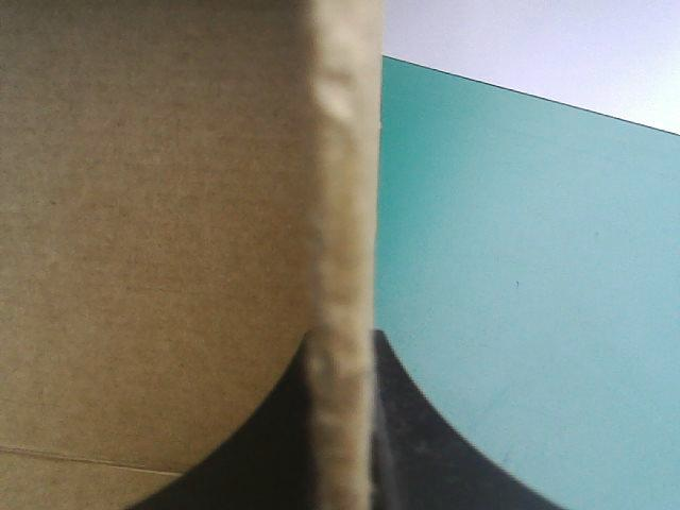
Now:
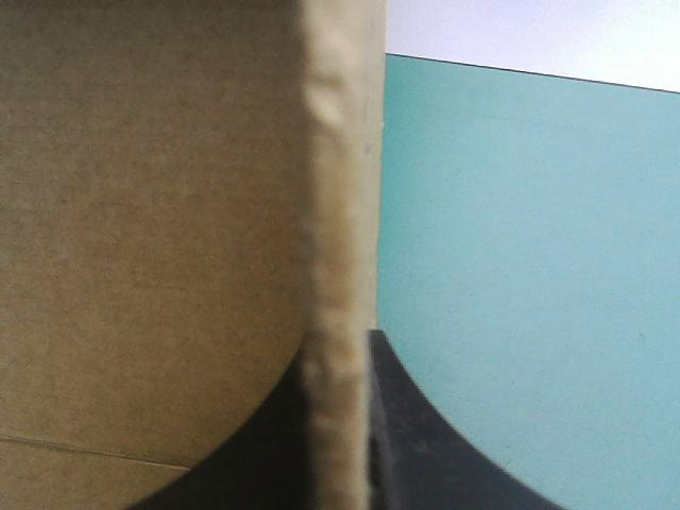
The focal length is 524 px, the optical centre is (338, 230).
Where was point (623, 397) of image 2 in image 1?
[486, 323]
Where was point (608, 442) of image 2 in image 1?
[467, 350]
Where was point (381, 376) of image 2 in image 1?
on the gripper
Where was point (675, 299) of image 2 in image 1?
[545, 263]
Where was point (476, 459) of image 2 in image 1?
on the gripper
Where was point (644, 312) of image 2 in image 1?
[520, 269]
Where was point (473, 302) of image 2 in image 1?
[399, 245]
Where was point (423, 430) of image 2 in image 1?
on the gripper
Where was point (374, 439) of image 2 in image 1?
on the gripper
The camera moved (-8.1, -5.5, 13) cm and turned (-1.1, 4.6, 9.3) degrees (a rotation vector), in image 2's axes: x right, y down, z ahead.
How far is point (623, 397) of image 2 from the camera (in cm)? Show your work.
Match in image 1: (486, 323)
Lens distortion: small
Corrected for the turn = (486, 323) rotated by (1.1, -4.6, -9.3) degrees = (453, 290)
Disparity in x = 453 − 623 = -170 px
Pixels from centre = 453 − 338 = 115 px
Depth = (focal length × move right − pixels from centre × move ahead) ÷ disparity = (524 × (-8.1) − 115 × 13) ÷ (-170) = (-4244.4 − 1495) ÷ (-170) = -5739.4 ÷ (-170) = 33.8 cm
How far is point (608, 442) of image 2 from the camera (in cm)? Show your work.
Match in image 1: (467, 350)
Lens distortion: small
Corrected for the turn = (467, 350) rotated by (1.1, -4.6, -9.3) degrees = (439, 319)
Disparity in x = 439 − 608 = -169 px
Pixels from centre = 439 − 338 = 101 px
Depth = (focal length × move right − pixels from centre × move ahead) ÷ disparity = (524 × (-8.1) − 101 × 13) ÷ (-169) = (-4244.4 − 1313) ÷ (-169) = -5557.4 ÷ (-169) = 32.9 cm
